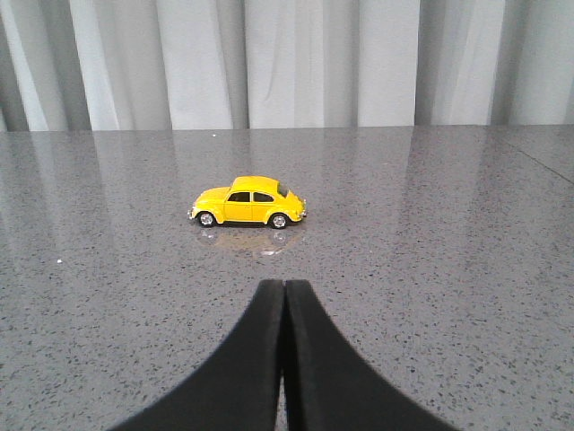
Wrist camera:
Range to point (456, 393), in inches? 9.3
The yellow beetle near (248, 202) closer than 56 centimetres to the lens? Yes.
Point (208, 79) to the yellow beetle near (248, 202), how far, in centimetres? 38.0
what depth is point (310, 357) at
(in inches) 3.0
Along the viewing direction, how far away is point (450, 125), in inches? 29.5
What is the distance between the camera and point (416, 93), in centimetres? 74.9
